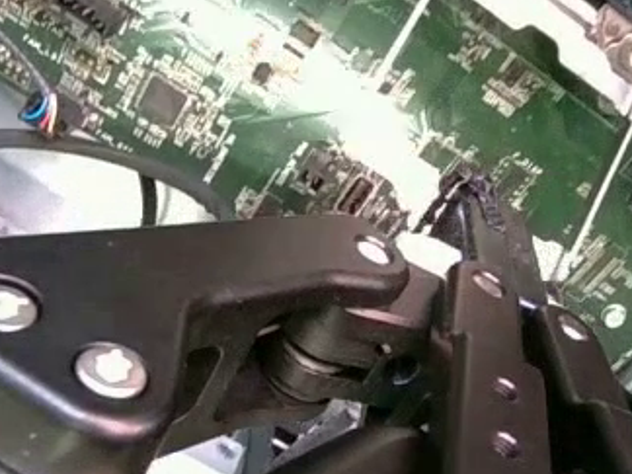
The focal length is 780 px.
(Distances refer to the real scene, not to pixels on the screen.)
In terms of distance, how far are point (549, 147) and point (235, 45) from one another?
90 millimetres

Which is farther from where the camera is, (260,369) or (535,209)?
(535,209)

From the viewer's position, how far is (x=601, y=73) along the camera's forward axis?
188 mm

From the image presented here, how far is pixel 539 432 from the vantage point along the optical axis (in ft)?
0.292

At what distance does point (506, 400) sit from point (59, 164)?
20.0 cm

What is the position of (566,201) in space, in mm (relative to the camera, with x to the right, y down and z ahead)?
(72, -10, 218)

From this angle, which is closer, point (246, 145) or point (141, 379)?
point (141, 379)

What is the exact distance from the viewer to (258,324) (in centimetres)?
10.3

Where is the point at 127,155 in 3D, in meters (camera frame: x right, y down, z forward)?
(-0.052, -0.023, 0.228)

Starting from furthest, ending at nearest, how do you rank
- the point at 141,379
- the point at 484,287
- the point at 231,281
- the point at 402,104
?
the point at 402,104, the point at 484,287, the point at 231,281, the point at 141,379

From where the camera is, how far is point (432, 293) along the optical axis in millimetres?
127

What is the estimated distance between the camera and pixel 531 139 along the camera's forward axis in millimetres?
212

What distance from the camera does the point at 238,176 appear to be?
9.19 inches

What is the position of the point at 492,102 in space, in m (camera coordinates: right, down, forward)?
(0.048, -0.037, 0.209)

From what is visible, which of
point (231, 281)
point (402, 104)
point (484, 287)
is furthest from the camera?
point (402, 104)

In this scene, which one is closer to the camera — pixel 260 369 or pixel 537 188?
pixel 260 369

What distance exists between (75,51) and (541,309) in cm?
15.4

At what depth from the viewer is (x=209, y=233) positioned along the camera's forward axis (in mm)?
105

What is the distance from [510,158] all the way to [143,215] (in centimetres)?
11.3

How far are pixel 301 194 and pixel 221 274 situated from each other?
13.6cm

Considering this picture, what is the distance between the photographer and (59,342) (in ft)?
0.251

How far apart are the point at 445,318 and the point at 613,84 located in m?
0.107

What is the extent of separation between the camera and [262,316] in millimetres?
102
